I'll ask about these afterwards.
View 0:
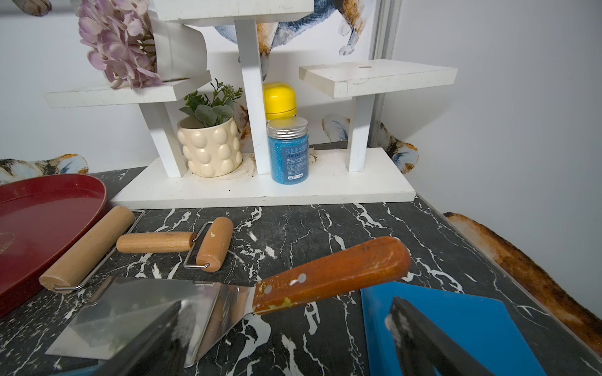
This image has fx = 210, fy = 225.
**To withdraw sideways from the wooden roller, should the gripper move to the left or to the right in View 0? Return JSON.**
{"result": "right"}

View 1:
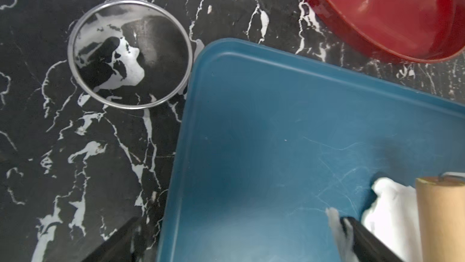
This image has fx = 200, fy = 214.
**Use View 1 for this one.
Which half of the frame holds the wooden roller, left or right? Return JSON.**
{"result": "right"}

